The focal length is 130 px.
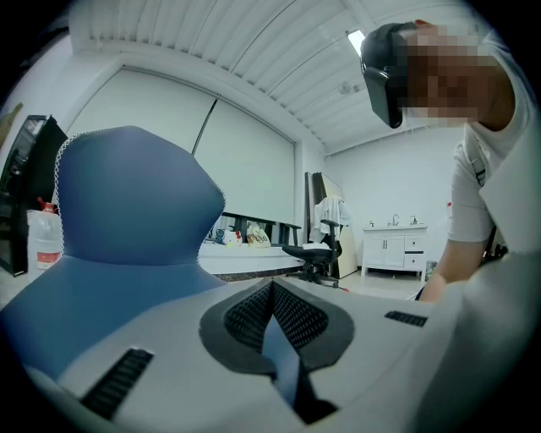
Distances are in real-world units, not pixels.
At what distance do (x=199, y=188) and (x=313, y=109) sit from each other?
2.824 metres

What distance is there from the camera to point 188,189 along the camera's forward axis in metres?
0.340

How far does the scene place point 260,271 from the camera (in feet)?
5.248

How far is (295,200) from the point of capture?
242.6cm

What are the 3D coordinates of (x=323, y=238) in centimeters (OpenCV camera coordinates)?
(72.8, 31.2, 174.1)

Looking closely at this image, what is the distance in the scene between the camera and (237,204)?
1.699m

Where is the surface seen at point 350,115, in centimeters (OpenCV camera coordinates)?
(158.9, -206.5, 195.5)

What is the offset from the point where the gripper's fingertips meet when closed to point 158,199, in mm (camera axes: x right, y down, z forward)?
(-314, -100, 164)

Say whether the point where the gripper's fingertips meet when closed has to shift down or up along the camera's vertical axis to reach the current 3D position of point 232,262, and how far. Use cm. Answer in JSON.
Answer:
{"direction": "down", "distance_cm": 47.6}

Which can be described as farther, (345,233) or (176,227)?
(345,233)

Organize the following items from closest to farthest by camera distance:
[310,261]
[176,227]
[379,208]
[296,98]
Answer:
[176,227], [310,261], [296,98], [379,208]

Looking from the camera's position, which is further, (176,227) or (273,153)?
(273,153)

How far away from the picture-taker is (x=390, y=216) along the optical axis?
198.0 cm

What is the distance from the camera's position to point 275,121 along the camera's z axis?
2119 mm

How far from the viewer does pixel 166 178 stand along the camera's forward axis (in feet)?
0.977

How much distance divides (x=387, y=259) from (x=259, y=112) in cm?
341.4

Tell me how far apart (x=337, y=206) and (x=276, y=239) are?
1.234 m

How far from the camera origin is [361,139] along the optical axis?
2364 millimetres

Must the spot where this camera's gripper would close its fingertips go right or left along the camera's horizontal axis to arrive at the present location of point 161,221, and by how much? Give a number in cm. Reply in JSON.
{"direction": "left", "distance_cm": 30.3}

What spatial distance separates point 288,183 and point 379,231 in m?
1.865

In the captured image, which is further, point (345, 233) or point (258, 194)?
point (345, 233)

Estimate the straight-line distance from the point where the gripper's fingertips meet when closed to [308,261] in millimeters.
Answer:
1294

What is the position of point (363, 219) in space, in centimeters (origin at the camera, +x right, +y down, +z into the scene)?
(194.7, 6.6, 238.0)

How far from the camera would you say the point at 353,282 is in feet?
5.078

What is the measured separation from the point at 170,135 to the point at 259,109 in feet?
5.040

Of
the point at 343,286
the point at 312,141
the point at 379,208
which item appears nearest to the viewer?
the point at 343,286

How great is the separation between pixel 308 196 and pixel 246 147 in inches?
54.28
